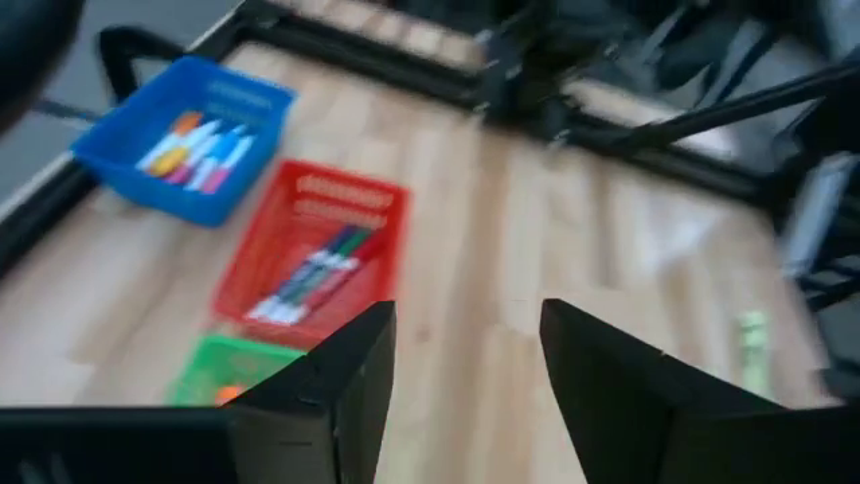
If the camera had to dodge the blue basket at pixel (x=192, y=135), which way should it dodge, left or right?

right

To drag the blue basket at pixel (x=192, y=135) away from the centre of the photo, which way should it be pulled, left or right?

left

